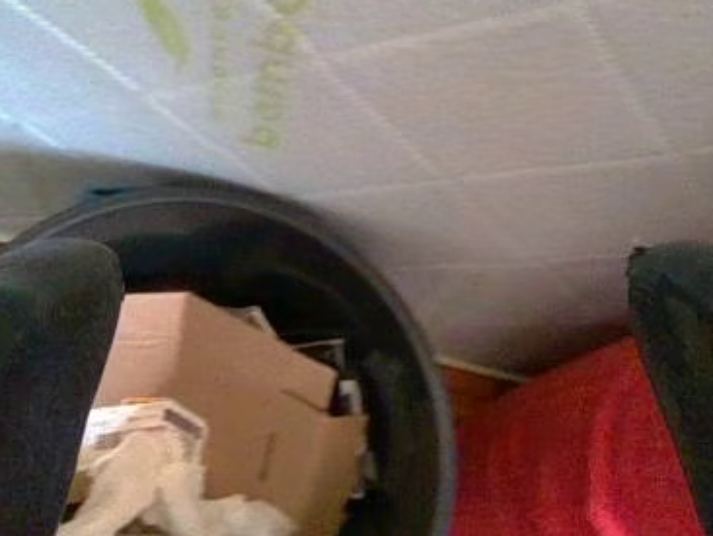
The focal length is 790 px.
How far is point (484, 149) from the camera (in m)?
0.358
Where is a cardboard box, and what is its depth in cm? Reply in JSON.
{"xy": [275, 449], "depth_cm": 51.7}
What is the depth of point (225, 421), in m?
0.523
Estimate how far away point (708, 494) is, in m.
0.085
